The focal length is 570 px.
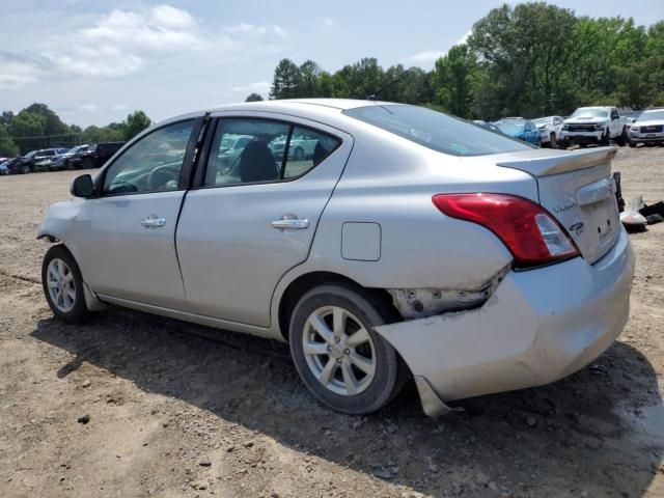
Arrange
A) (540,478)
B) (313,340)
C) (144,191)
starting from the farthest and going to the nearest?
(144,191) > (313,340) > (540,478)

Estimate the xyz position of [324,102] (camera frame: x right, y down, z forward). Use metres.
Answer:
(-0.05, -0.90, 3.49)

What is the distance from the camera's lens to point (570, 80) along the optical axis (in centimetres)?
7531

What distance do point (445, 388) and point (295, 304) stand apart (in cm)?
96

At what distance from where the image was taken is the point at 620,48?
79.4 metres

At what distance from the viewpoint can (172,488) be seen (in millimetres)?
2576

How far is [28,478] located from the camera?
2.73 meters

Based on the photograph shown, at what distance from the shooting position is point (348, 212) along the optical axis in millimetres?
2777

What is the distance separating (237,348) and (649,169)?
14198 mm

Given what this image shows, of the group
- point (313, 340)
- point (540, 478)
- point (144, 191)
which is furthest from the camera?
point (144, 191)

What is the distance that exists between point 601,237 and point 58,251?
13.1ft

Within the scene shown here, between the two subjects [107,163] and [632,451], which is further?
[107,163]

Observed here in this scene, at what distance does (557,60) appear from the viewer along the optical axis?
7631cm

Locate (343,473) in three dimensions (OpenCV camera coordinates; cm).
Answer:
(5, 102, 258)

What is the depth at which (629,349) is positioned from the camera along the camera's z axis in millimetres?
3611

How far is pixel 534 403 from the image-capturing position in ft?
9.93

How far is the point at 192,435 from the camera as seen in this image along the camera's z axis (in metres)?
2.99

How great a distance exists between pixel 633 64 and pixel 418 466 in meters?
77.4

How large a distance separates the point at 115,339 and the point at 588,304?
3388 mm

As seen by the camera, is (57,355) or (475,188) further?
(57,355)

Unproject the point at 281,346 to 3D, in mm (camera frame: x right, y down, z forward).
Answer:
(-345, 666, 3900)

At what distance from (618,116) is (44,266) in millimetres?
28241

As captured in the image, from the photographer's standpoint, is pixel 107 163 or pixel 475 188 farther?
pixel 107 163
